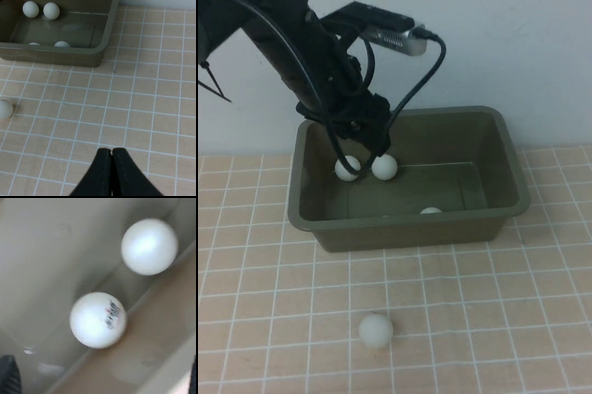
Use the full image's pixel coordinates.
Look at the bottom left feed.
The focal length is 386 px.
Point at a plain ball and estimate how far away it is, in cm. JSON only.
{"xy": [149, 247], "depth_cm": 26.5}
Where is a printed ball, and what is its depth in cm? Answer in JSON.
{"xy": [98, 320], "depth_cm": 26.3}
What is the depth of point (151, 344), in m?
0.240
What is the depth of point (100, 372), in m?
0.262
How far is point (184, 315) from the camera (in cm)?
23.7
